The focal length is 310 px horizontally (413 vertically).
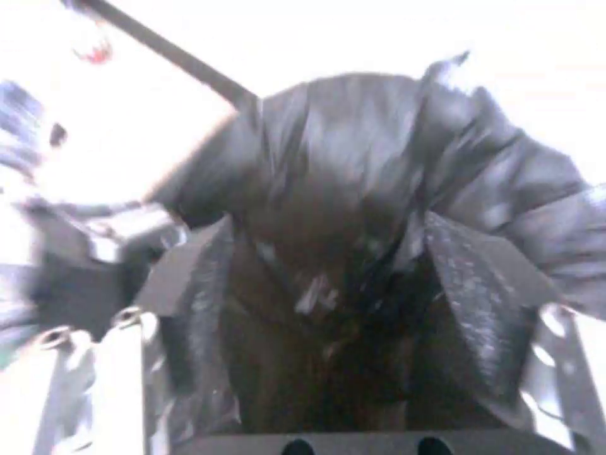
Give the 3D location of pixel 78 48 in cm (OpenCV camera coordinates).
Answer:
(-54.5, -32.1, 72.5)

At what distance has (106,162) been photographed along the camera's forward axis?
23.86 inches

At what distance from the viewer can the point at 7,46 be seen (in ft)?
2.308

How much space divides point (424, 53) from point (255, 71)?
33.9 centimetres

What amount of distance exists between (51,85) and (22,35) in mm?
127

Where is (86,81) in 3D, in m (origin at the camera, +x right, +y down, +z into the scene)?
(-0.508, -0.252, 0.700)

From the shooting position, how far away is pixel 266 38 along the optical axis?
551 millimetres

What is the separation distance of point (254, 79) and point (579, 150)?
0.534m

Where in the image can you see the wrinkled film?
[353,163]

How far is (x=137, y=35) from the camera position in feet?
2.515

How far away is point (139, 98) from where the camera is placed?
0.683 metres

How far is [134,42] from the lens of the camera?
30.04 inches

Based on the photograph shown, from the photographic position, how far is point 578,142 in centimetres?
35.8

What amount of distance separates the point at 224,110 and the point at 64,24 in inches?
16.29

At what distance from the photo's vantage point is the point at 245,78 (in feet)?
2.106
